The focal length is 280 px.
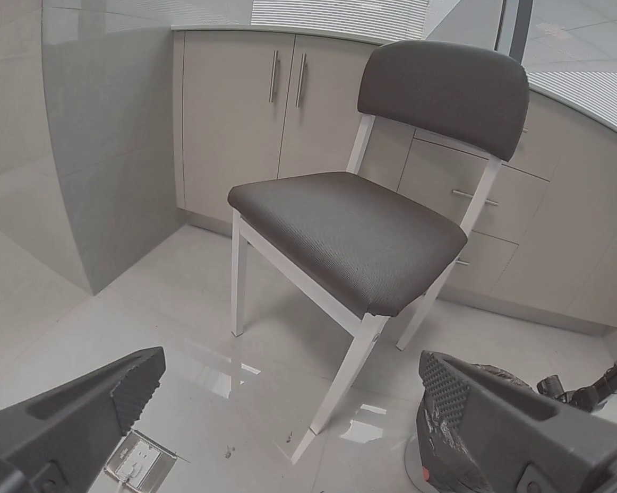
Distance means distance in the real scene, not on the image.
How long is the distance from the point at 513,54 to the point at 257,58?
3.280 ft

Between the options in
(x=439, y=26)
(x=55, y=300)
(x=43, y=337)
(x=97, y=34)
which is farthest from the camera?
(x=439, y=26)

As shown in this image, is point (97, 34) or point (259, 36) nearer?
point (97, 34)

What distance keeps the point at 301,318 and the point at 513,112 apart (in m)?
0.765

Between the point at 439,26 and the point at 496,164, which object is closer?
the point at 496,164

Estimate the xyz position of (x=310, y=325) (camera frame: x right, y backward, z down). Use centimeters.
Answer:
(0.7, -83.8, 24.4)

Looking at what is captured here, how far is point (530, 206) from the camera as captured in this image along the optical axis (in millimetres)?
708

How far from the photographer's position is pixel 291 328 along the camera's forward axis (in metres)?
0.818

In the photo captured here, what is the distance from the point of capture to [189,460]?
0.459 m

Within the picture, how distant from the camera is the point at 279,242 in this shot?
0.421 metres

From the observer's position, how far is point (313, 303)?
0.917m

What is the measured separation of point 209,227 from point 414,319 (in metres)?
0.865

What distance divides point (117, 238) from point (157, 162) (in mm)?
293

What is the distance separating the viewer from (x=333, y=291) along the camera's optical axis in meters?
0.366

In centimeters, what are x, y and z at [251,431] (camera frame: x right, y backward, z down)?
(-12.0, -54.6, 41.7)

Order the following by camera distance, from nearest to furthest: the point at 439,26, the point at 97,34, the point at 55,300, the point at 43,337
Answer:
1. the point at 97,34
2. the point at 43,337
3. the point at 55,300
4. the point at 439,26

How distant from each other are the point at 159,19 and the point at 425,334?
1.306 m

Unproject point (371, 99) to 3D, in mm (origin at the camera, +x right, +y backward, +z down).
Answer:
(161, -614, -359)

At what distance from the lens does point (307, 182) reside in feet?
1.883

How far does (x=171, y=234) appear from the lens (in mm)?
1057

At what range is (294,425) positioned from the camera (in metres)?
0.578

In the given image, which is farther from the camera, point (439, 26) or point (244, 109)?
point (439, 26)

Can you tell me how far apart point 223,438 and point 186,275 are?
55.6 centimetres
